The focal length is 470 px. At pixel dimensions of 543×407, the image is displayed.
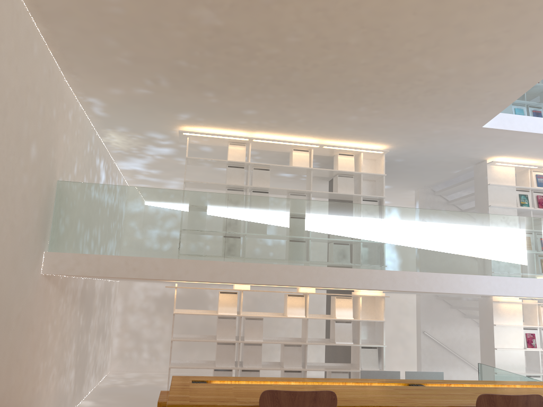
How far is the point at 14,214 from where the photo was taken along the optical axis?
3.91 m

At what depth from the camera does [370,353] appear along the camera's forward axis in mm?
6436

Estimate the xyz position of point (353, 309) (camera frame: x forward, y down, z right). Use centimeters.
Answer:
(667, 150, 117)

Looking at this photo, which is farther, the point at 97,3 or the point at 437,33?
the point at 437,33

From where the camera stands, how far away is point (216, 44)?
4.34 metres

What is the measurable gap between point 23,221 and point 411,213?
4139mm

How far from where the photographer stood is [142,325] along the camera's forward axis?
9.84 metres

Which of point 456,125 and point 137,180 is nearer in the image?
point 456,125

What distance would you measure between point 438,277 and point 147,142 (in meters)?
4.54

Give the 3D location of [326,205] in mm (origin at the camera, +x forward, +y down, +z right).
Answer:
(5470, 28, 645)

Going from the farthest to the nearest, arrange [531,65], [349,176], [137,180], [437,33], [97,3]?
1. [137,180]
2. [349,176]
3. [531,65]
4. [437,33]
5. [97,3]

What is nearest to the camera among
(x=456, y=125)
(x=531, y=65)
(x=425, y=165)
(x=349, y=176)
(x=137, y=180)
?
(x=531, y=65)

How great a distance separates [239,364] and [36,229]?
3.18 metres

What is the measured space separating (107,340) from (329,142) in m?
5.75

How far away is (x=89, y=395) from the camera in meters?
7.47

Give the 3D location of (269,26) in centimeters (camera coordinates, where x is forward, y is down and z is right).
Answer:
(406, -153, -2)

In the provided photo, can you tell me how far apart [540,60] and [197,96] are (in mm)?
3490

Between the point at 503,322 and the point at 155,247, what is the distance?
16.6 ft

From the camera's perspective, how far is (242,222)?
5267 mm

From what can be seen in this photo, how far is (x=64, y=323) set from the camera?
578 cm

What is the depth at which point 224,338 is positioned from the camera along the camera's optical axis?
6.13 metres

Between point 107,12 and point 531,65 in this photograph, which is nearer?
point 107,12

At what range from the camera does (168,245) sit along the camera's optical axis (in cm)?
509
